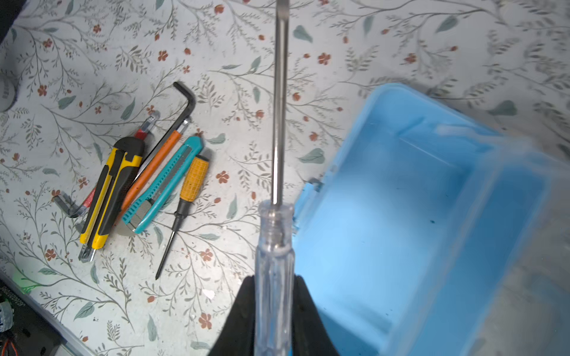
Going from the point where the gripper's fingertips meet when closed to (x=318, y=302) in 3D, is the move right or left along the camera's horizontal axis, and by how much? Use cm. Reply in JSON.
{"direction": "right", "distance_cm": 5.2}

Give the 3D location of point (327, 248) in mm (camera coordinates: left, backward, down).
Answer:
(-62, -237, 83)

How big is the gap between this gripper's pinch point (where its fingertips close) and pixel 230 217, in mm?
175

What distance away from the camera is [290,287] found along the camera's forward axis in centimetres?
7.0

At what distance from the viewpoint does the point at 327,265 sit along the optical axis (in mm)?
235

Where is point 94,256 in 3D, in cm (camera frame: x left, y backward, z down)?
(25.1, -27.8, 10.8)

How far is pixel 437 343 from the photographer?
170 millimetres

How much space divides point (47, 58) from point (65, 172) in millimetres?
185

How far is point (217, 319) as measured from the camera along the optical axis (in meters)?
0.248

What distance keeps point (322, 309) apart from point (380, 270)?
79 millimetres

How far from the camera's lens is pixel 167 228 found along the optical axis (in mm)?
270

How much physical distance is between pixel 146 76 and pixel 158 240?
0.225 metres

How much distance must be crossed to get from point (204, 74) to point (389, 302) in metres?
0.359

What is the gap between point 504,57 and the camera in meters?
0.239

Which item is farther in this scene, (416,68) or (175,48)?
(175,48)

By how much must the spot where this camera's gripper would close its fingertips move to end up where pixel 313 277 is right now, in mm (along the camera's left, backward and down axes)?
(-47, -142, 64)

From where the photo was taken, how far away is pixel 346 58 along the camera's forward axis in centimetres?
26.3

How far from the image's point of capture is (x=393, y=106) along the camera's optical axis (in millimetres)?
196

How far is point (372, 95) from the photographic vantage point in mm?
183

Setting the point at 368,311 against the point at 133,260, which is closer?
the point at 368,311

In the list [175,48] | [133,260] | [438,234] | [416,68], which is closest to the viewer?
[438,234]

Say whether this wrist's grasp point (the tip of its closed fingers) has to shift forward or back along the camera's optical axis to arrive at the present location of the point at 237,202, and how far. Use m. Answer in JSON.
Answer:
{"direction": "forward", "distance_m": 0.167}

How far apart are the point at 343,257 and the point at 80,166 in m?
0.388

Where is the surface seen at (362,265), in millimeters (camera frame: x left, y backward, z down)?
(-101, -231, 100)

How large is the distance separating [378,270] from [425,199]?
9.5 centimetres

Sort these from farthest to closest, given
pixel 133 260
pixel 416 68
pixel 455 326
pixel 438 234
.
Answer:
1. pixel 133 260
2. pixel 416 68
3. pixel 438 234
4. pixel 455 326

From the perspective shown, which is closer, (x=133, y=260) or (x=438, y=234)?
(x=438, y=234)
